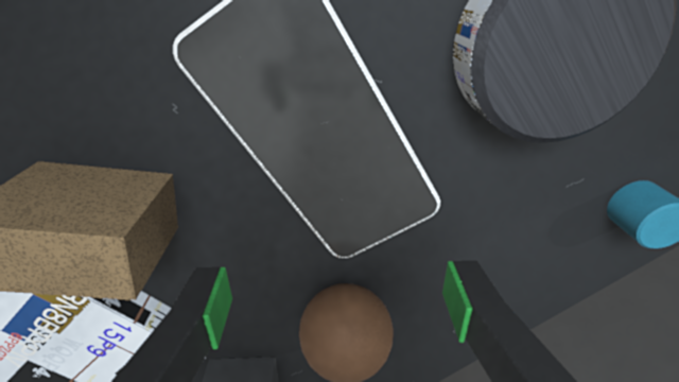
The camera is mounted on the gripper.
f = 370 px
Give the depth of the phone at pixel 309,117 relative to the camera. Reply in plain English.
19.4 centimeters.
Judging from the image, how far is the book at pixel 72,335 from the box at pixel 84,230? Reply in plain English.
About 13.1 centimeters.
Which one is more in the foreground, the cylinder at pixel 647,213 or point 603,96? Reply in plain English.
point 603,96
Give me the range from the camera to the box at pixel 84,230. Reply in plain English.
Approximately 16.4 centimeters.
Camera-to-can at pixel 558,61 range? Reply in plain English.
That's 15.8 centimeters.
